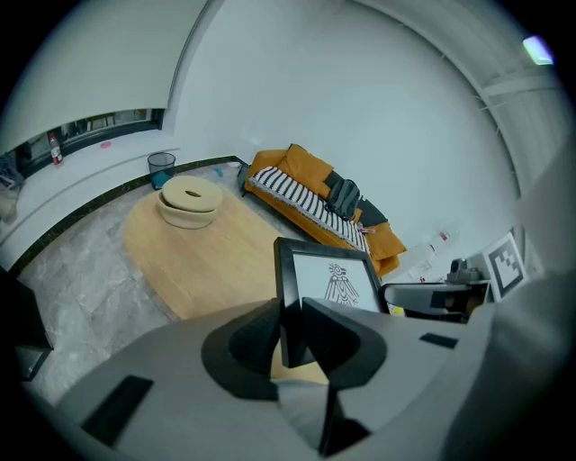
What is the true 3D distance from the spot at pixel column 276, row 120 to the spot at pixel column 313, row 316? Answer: 1.88 m.
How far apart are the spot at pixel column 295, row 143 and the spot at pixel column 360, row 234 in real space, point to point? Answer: 1.26 m.
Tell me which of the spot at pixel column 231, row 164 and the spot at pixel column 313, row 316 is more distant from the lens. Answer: The spot at pixel column 231, row 164.
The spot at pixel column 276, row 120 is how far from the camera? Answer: 1.34 m.
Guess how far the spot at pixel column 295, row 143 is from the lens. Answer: 1.43 m.
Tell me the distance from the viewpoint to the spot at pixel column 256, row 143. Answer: 1.56 m.
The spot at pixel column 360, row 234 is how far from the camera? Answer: 1.34 m.
